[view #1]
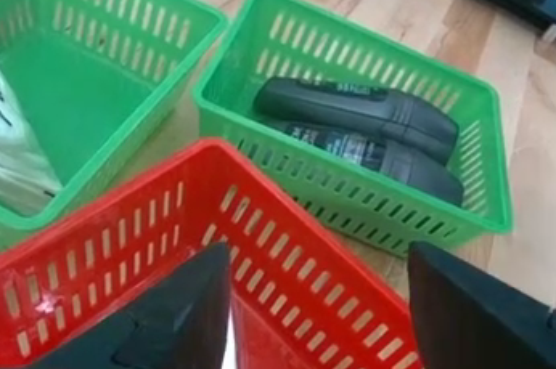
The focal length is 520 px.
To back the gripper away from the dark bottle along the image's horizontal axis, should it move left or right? left
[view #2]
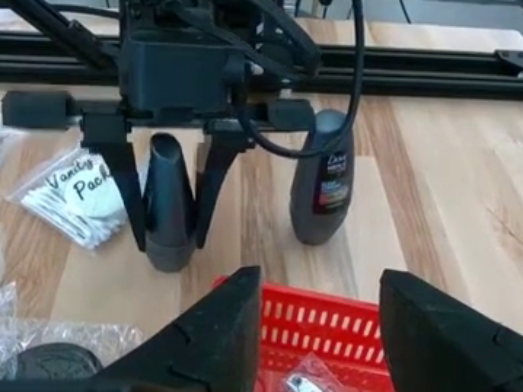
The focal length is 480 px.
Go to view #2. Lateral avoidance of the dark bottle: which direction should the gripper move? right
